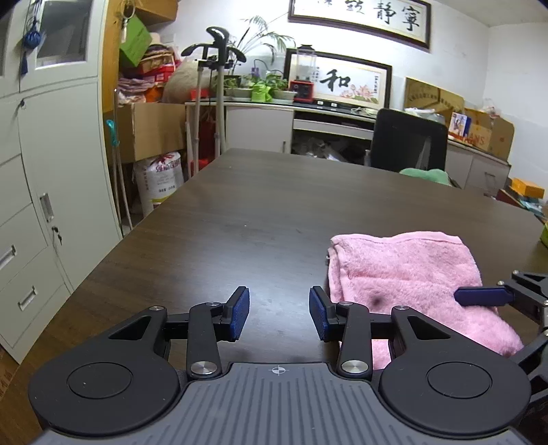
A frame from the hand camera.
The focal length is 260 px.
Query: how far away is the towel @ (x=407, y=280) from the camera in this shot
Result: 19.6 centimeters.
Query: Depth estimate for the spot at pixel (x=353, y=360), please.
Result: 6.2 centimeters.
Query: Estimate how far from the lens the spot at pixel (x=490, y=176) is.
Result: 138.9 centimeters.
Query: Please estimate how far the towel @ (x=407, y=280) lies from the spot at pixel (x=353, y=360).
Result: 16.1 centimeters.
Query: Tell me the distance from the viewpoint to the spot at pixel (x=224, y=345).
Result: 16.6 centimeters.
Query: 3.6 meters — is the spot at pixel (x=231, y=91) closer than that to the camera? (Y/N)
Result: Y.
